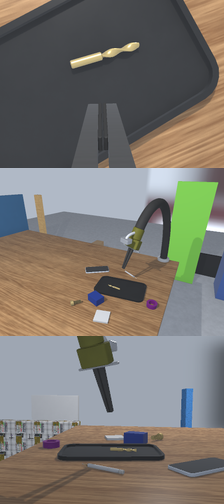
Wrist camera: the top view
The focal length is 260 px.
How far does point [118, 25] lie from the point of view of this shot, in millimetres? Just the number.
283
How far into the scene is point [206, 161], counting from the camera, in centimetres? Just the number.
29.7
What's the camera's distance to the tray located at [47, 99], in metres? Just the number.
0.269
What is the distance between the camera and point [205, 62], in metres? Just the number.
0.297
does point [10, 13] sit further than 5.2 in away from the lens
yep
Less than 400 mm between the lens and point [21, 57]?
yep
